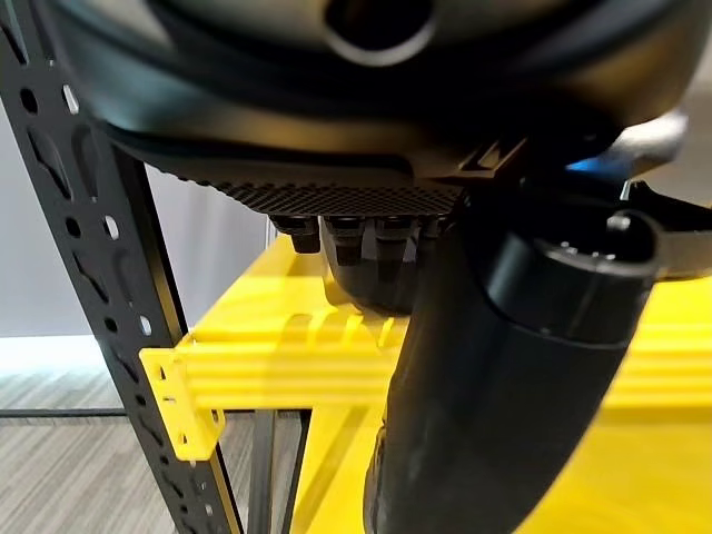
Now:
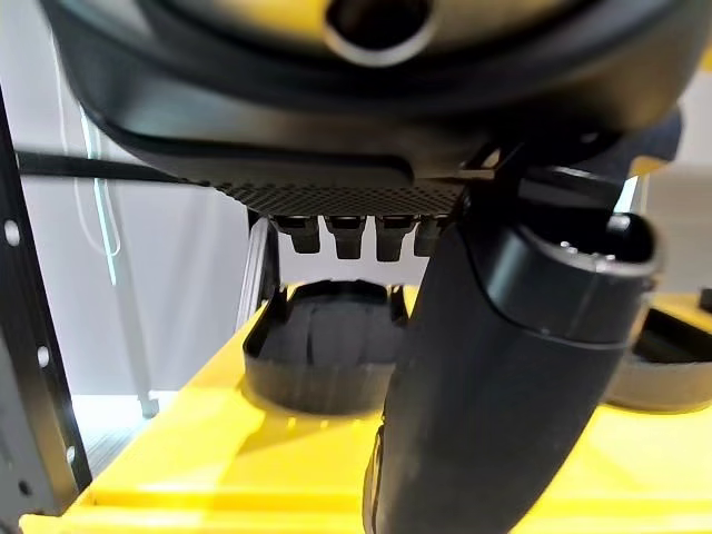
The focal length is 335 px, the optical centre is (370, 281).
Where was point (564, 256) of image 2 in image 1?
on the gripper
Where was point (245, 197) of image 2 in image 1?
on the gripper
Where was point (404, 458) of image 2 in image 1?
on the gripper
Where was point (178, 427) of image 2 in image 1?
[247, 296]
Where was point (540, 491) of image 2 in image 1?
on the gripper
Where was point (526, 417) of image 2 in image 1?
on the gripper
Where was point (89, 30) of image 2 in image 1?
on the gripper
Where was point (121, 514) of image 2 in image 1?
[218, 346]
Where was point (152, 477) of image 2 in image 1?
[238, 322]
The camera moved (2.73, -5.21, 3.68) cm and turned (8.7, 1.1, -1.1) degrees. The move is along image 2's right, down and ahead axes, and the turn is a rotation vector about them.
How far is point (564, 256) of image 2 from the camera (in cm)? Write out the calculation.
In image 1: it moves with the camera, so can't triangulate
Depth ≈ 5.8 cm
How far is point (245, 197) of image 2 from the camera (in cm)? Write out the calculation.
In image 1: it moves with the camera, so can't triangulate
Depth ≈ 8.3 cm
